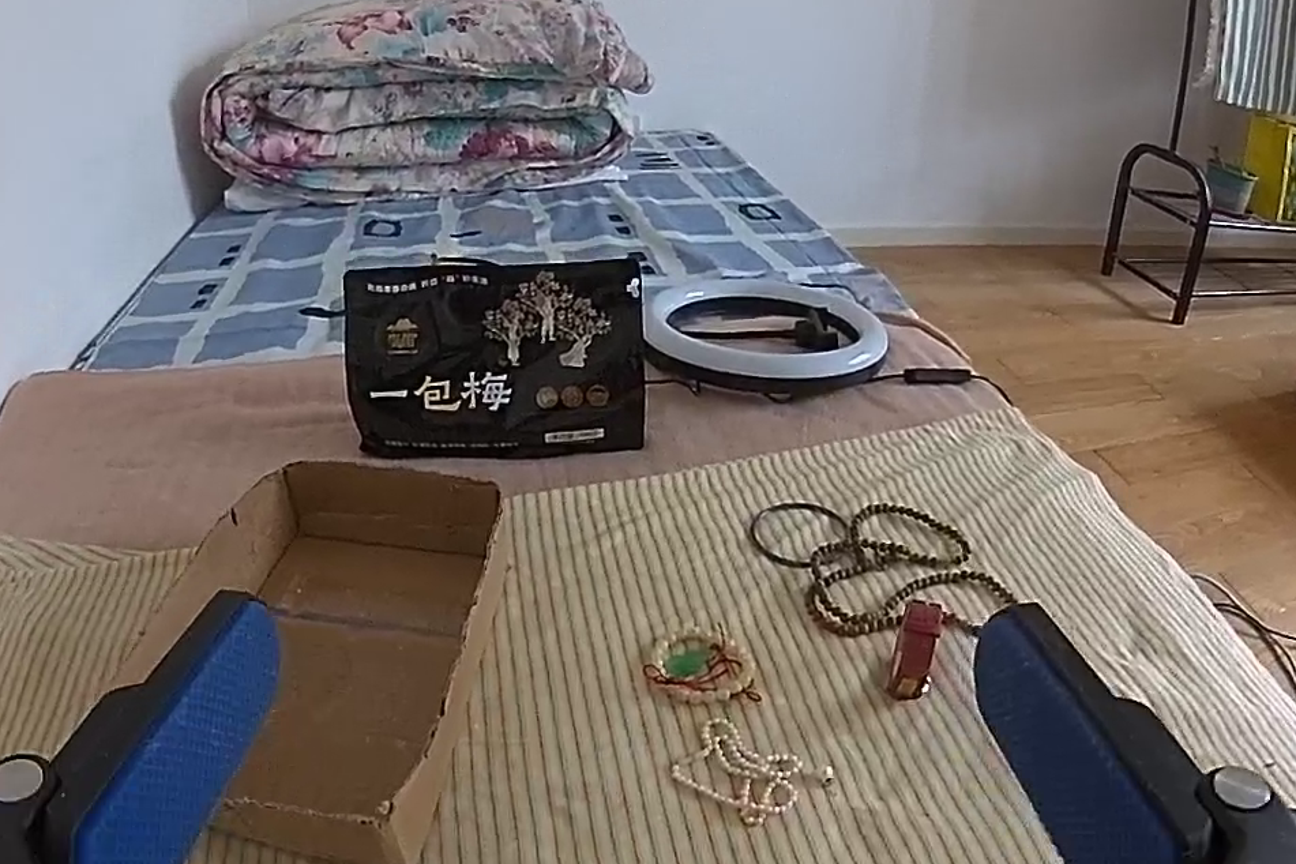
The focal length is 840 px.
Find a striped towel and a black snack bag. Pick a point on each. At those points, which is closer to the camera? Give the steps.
Striped towel: pixel (1247, 18), depth ≈ 151.0 cm
Black snack bag: pixel (461, 357), depth ≈ 65.0 cm
Depths: 65.0 < 151.0
Closer: black snack bag
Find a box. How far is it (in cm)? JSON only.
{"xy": [378, 573], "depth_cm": 52.7}
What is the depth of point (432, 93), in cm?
129.9
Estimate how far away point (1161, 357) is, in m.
1.560
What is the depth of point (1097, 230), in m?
2.176
